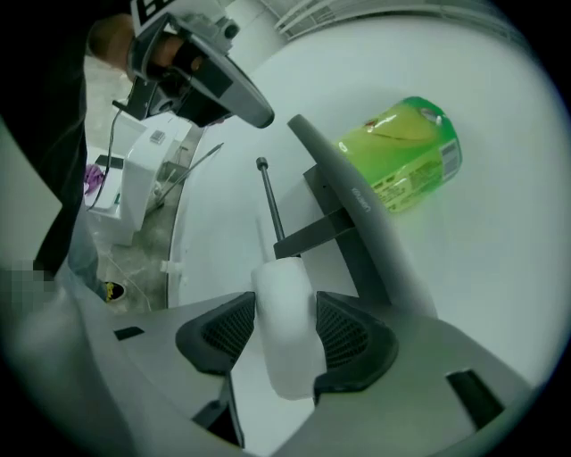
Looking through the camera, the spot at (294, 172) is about 25 centimeters away.
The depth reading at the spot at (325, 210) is 19 centimeters.
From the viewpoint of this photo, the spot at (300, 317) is 9 centimeters away.
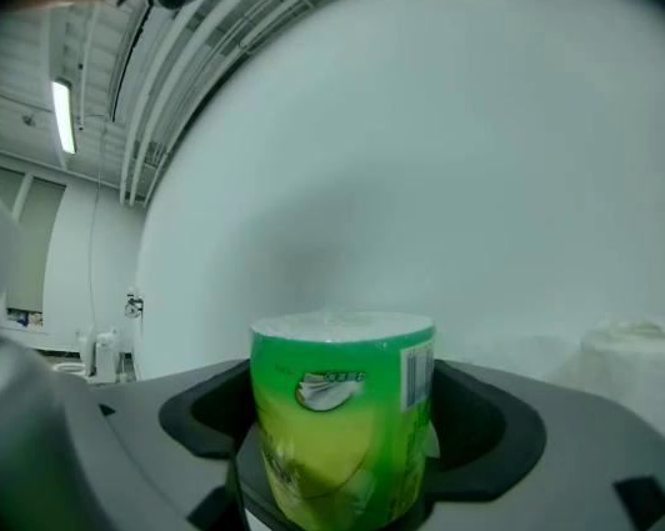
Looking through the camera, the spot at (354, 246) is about 16 centimeters away.
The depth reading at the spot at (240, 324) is 24 centimeters.
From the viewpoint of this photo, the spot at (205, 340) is 30 centimeters away.
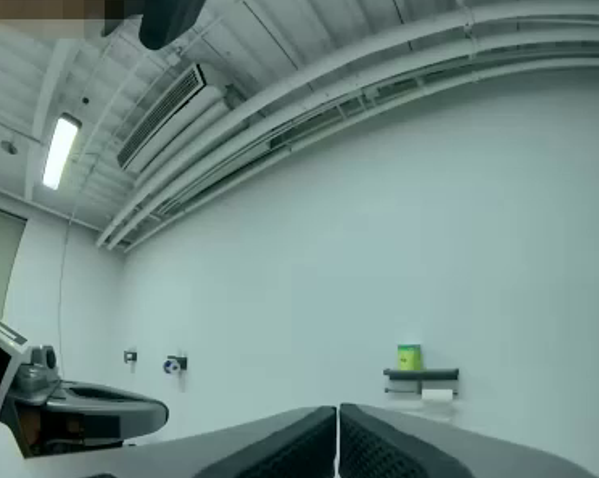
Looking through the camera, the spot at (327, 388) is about 105 centimeters away.
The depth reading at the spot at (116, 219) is 289 centimeters.
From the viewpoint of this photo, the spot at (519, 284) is 74 centimeters away.
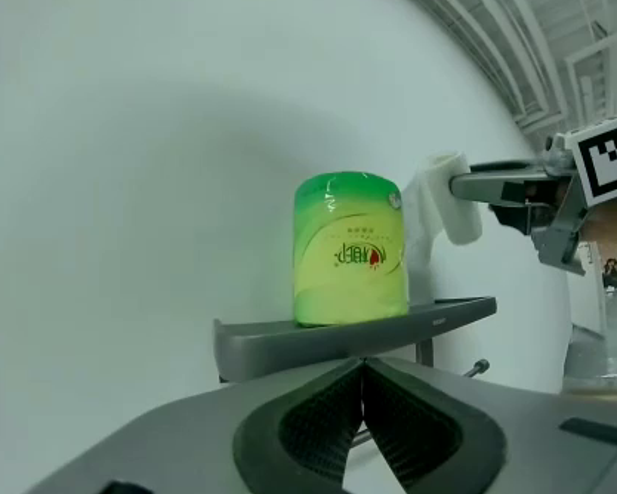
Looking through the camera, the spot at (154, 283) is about 16 centimeters away.
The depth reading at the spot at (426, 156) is 36 centimeters.
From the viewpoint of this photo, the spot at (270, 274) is 20 centimeters away.
